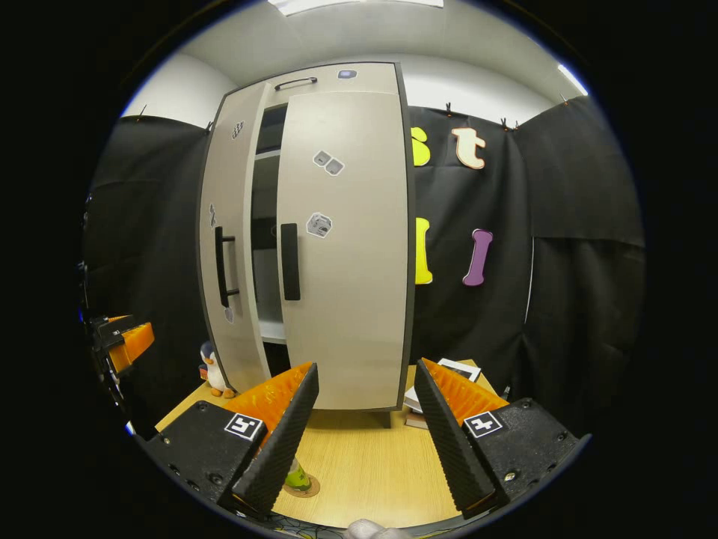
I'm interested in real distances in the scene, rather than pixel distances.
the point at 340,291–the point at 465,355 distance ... 97.7 cm
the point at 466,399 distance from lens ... 8.5 cm
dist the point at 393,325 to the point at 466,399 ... 33.9 cm
